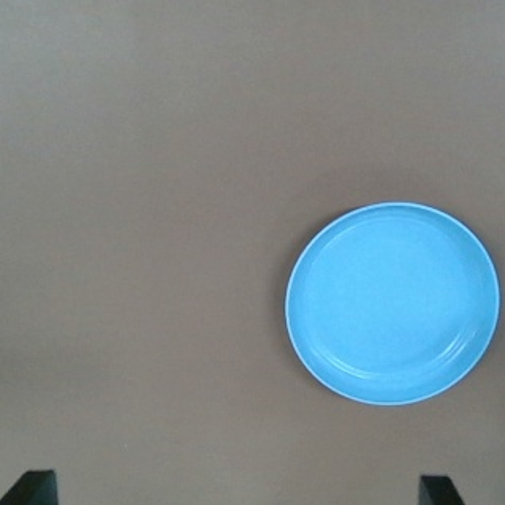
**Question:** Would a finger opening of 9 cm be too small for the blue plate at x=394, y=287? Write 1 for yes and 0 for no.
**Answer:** 1

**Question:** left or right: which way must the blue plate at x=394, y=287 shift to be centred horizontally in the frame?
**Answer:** left

